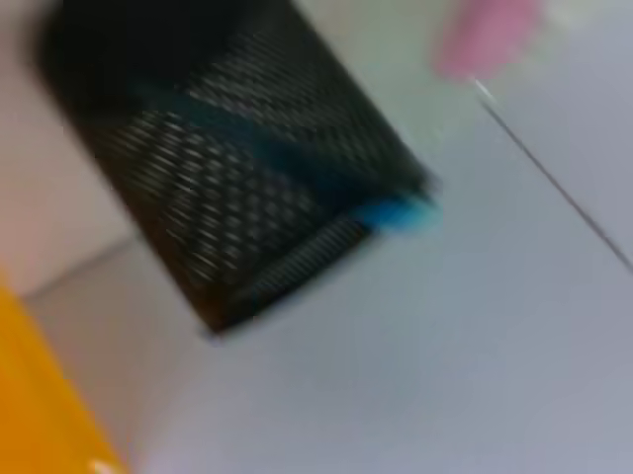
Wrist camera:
Of the surface at 558,153 and the surface at 610,415, the one nearer the lens is the surface at 610,415.
Depth comparison of the surface at 513,172 and the surface at 385,359: the farther is the surface at 513,172.
The camera is separated from the surface at 570,235 by 16 inches.
In camera coordinates, the surface at 598,446 has a depth of 15 inches.
The estimated depth of the surface at 411,121 from the camera is 15 inches.
The direct distance between the surface at 411,121 and the surface at 610,415 works out to 9 inches.
The 3D distance between the surface at 570,235 and the surface at 598,446 comes to 5 inches.
